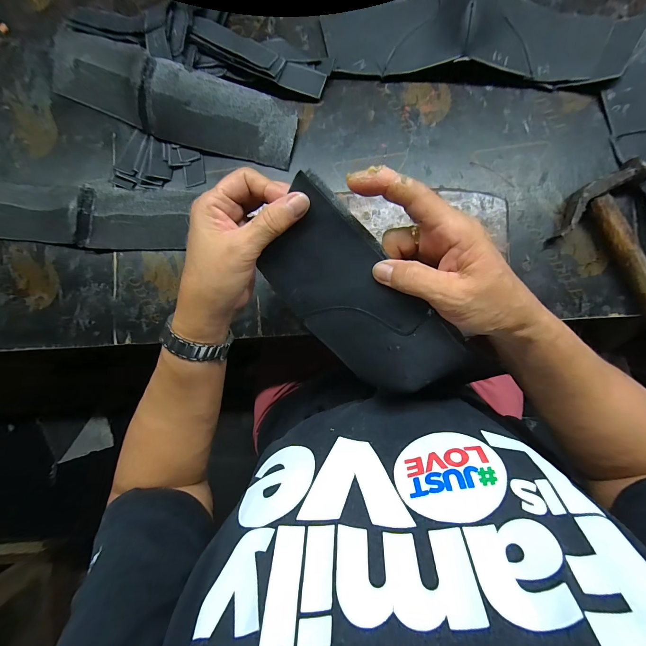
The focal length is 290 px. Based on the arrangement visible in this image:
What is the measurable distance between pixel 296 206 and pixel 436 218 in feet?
0.31

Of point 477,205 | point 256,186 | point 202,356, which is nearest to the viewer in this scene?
point 256,186

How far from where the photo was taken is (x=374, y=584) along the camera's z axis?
15.5 cm

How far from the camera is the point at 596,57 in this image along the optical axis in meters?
0.34

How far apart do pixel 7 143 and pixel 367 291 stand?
19.81 inches

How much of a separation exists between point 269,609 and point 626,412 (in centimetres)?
27.6

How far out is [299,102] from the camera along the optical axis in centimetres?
36.5

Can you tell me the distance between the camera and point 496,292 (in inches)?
7.42

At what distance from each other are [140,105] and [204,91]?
0.237ft

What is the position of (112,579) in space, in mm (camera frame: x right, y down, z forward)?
(-142, 173, 198)

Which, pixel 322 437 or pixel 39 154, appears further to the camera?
pixel 39 154

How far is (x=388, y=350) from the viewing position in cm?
23.2

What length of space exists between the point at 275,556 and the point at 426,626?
3.20 inches

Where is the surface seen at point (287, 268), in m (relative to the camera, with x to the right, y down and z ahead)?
(-0.029, -0.044, 0.237)

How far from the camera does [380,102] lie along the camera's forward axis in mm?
361

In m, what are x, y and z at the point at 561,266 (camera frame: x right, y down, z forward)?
(0.279, -0.066, 0.343)

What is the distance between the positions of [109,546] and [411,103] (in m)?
0.53

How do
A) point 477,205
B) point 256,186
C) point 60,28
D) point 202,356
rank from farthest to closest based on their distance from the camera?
point 60,28 > point 477,205 > point 202,356 > point 256,186

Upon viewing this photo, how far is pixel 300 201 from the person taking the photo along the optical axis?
207mm

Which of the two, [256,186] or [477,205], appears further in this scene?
[477,205]

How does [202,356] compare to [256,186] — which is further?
[202,356]

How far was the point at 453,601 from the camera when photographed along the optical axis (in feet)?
0.48

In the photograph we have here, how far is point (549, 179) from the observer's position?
1.144 ft
